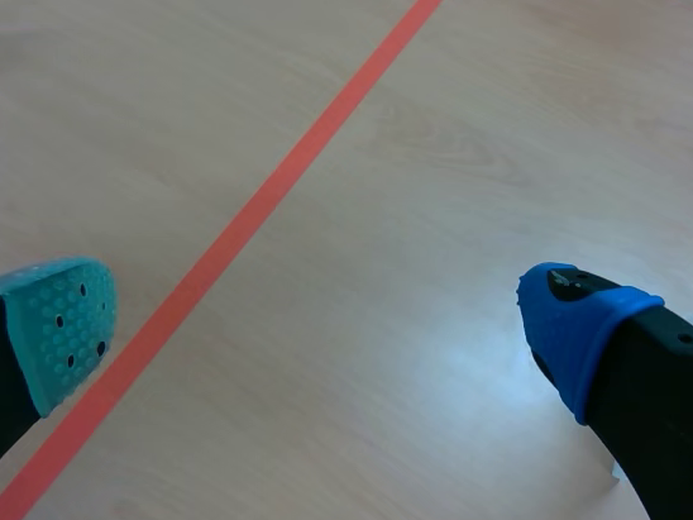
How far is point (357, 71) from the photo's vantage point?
16.93 inches

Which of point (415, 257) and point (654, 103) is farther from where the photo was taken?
point (654, 103)

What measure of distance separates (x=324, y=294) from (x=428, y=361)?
0.082 m

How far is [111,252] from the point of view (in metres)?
0.353

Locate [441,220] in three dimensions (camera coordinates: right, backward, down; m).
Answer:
(0.070, -0.364, -0.029)

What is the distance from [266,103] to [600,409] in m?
0.380

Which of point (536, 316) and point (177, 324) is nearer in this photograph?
point (536, 316)

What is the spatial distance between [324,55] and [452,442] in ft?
1.099

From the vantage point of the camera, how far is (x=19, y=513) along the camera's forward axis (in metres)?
0.279

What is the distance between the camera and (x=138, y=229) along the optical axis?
0.361 metres

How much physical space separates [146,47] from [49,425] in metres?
0.322

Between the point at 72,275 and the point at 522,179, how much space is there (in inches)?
13.70

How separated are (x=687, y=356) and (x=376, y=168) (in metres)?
0.330

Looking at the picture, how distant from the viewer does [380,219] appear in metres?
0.364

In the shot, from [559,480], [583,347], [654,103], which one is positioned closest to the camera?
[583,347]

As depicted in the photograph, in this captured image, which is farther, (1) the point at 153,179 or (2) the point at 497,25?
(2) the point at 497,25

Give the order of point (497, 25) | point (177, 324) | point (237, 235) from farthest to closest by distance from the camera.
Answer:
1. point (497, 25)
2. point (237, 235)
3. point (177, 324)

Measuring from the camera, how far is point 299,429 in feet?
0.983

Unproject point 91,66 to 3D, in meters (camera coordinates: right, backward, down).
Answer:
(-0.220, -0.434, -0.167)

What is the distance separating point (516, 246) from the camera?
354mm

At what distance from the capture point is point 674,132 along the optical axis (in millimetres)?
401

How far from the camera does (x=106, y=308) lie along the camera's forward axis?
10.6 centimetres

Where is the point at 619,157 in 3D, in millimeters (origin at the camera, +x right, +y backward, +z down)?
(219, -389, -83)
